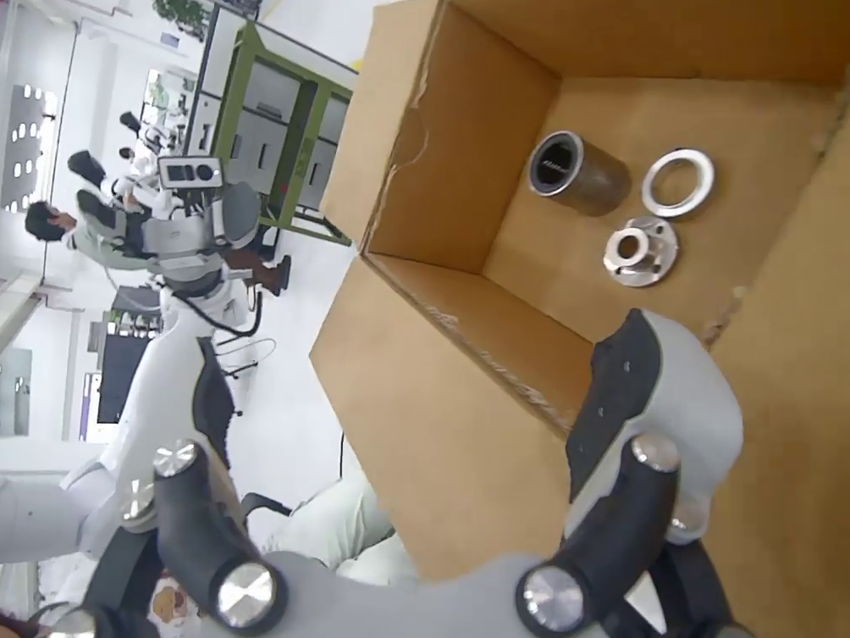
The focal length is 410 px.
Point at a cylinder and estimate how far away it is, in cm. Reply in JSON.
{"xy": [581, 175], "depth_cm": 30.1}
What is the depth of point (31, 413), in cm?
484.3
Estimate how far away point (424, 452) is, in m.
0.258
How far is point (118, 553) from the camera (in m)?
0.072
